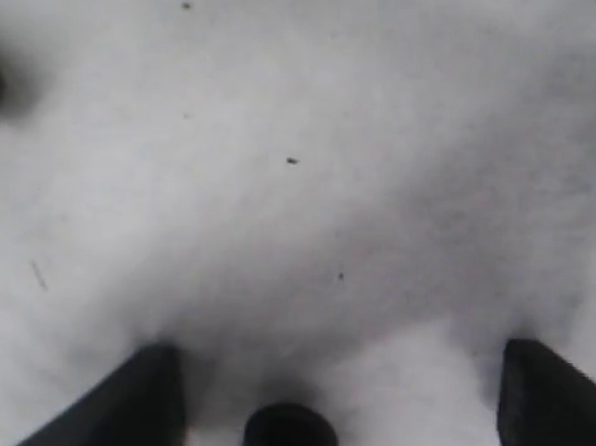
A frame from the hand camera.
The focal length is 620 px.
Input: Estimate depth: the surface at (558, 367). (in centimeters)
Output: Looks like 9.9 centimeters.
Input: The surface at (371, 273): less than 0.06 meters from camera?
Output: no
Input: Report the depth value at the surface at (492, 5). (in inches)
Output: It's 4.0 inches away.
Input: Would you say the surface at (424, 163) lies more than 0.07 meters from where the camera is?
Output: yes
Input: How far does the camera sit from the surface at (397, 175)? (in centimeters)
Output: Maybe 11.4 centimeters.
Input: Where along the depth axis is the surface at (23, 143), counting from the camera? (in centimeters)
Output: 10.9 centimeters or so.
